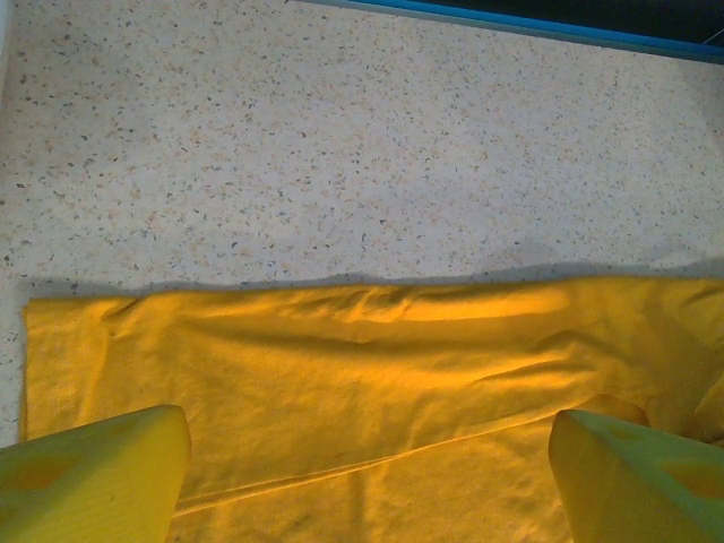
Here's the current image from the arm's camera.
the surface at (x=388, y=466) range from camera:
28 centimetres
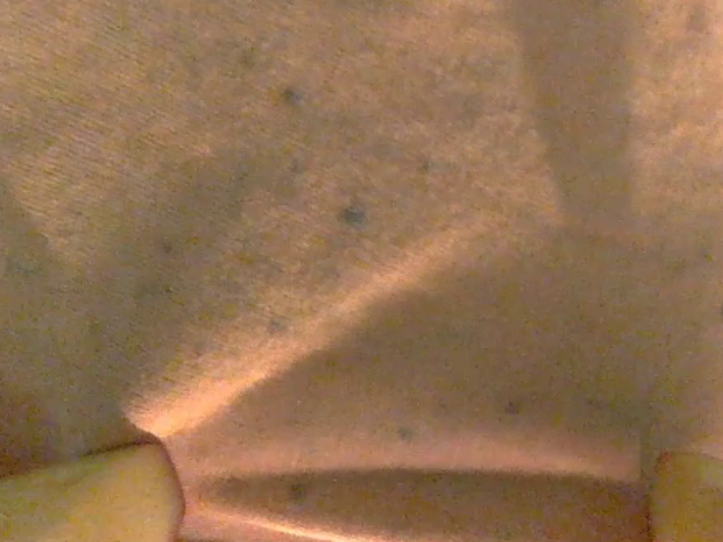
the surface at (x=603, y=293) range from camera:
8 centimetres
